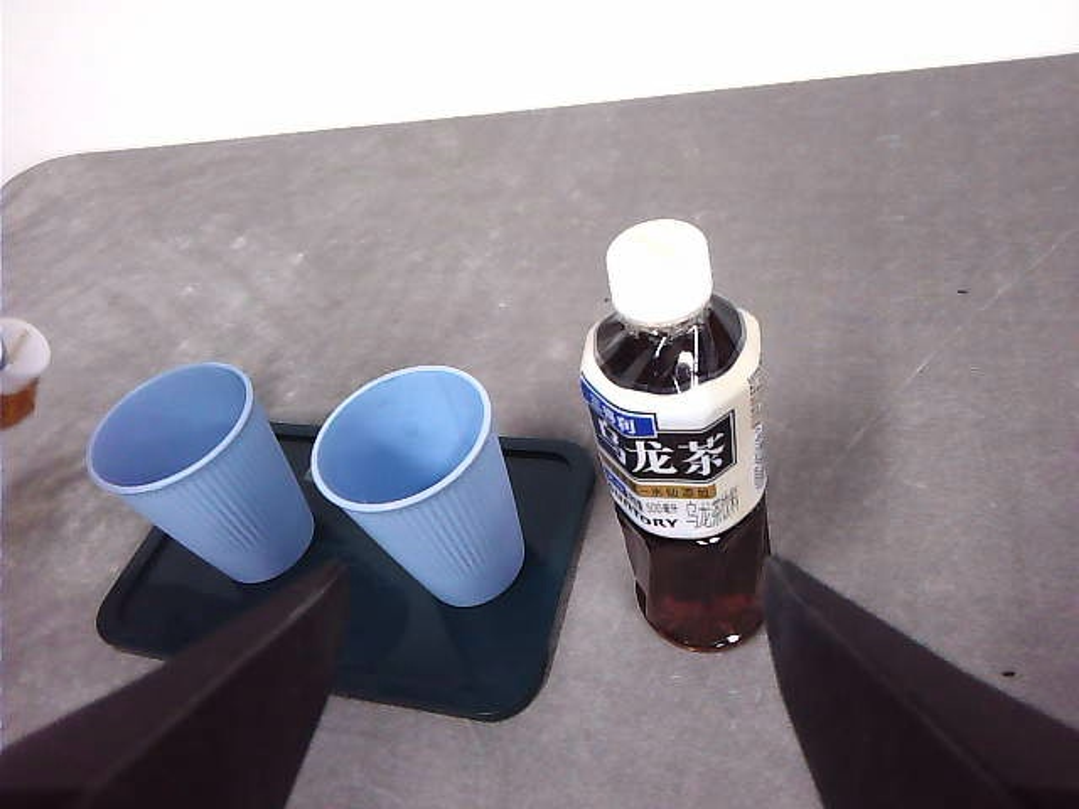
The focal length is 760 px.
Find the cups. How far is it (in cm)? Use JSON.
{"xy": [194, 474], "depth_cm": 34.7}
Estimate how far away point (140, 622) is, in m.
0.422
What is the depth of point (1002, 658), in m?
0.323
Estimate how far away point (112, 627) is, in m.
0.420
